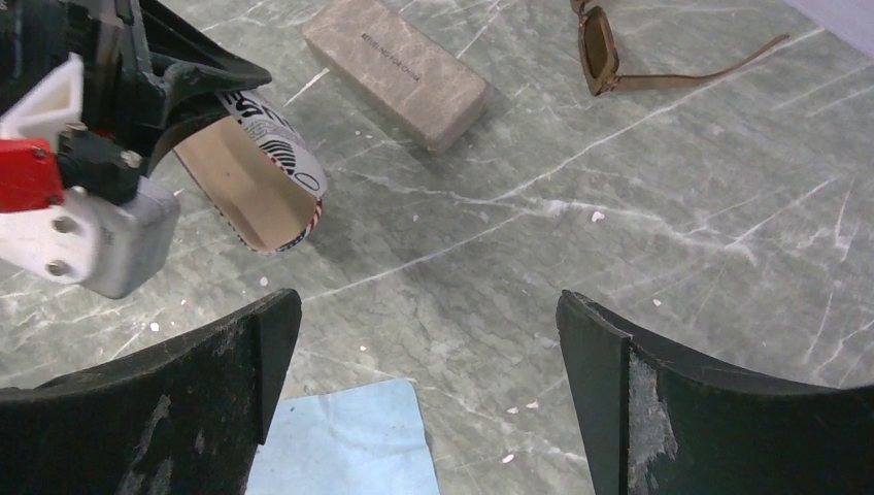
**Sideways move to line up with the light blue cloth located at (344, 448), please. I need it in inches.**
left by 2.6

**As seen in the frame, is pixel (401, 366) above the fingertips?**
no

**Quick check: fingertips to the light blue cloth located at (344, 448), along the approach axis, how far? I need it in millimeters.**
13

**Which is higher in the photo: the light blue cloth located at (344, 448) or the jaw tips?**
the jaw tips

